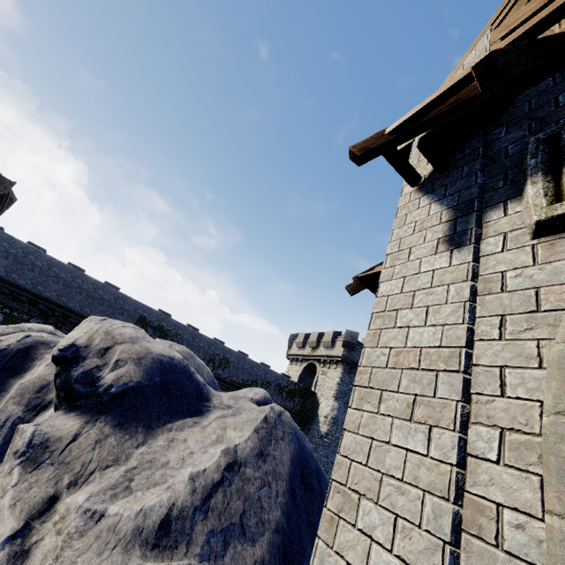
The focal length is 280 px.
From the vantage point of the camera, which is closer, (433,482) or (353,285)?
(433,482)

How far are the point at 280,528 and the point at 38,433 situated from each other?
229cm

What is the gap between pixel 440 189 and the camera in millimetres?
3061

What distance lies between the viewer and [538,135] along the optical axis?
2.37 metres

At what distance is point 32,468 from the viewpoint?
2.11 m

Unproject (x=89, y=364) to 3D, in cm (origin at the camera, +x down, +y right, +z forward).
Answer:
(84, -197, 289)

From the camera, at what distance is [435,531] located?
1.56 m

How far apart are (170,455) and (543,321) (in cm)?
308

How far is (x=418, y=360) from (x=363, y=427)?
70 centimetres

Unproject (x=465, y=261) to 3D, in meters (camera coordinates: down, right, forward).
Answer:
(-0.17, 1.51, 2.33)

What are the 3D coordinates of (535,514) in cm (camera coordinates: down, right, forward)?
(110, 120, 135)

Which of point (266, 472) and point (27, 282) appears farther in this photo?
point (27, 282)

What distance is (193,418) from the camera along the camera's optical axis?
339cm

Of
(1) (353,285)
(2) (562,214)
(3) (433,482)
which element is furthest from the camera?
(1) (353,285)

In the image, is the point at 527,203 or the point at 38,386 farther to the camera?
the point at 38,386

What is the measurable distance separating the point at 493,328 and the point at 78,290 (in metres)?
23.7

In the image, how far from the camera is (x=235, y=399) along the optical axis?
4.74m

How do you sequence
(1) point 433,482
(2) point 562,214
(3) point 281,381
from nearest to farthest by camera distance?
(1) point 433,482, (2) point 562,214, (3) point 281,381

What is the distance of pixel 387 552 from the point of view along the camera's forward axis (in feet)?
5.53

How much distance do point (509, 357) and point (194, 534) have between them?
2.47 meters

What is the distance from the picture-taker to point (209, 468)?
253cm

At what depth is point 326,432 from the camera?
82.6 feet

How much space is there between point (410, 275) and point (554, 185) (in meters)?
1.20
